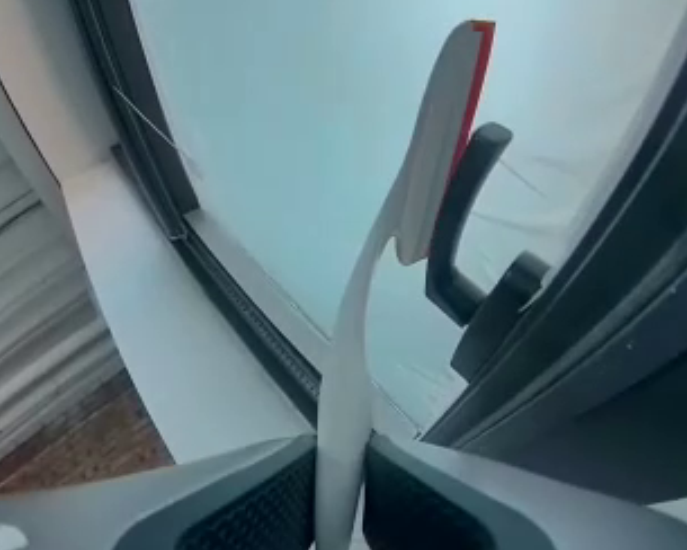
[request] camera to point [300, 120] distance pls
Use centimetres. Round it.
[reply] 28 centimeters
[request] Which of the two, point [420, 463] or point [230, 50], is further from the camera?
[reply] point [230, 50]
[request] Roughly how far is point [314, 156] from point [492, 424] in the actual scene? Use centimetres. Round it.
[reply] 25 centimeters
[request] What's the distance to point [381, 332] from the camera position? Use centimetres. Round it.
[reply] 39 centimeters
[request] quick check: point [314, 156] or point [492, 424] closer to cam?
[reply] point [492, 424]
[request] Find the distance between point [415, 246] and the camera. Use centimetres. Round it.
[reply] 12 centimeters
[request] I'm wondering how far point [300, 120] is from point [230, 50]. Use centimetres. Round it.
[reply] 12 centimeters
